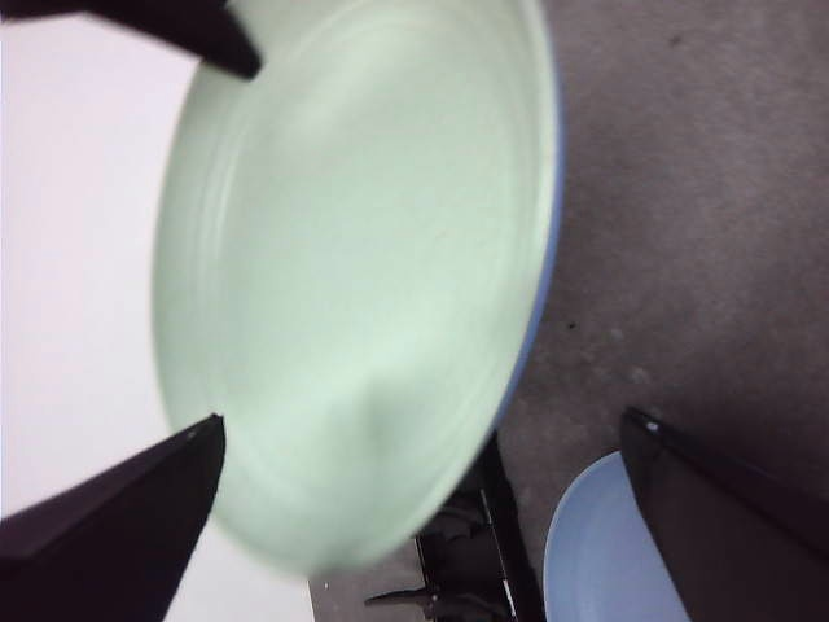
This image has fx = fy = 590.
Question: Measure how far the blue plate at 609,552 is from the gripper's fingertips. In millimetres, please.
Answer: 269 millimetres

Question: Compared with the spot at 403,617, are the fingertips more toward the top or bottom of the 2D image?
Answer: top

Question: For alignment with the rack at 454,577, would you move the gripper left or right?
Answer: right

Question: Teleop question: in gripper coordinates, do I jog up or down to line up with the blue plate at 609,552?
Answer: down

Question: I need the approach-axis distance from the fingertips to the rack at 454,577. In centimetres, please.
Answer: 22.8 centimetres

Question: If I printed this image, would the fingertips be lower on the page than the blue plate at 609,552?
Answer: no

